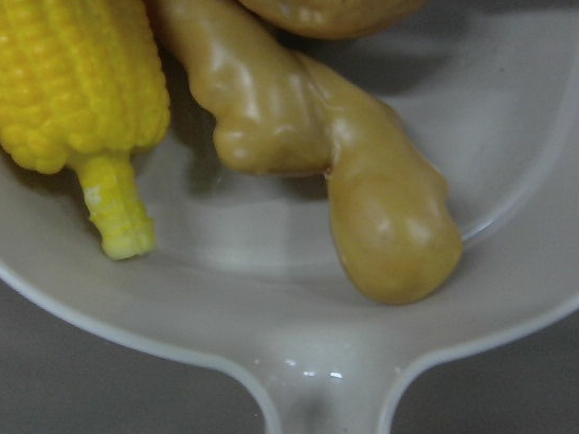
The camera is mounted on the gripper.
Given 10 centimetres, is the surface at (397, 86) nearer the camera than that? No
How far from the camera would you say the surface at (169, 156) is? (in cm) 17.7 centimetres
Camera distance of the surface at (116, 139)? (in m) 0.143 metres
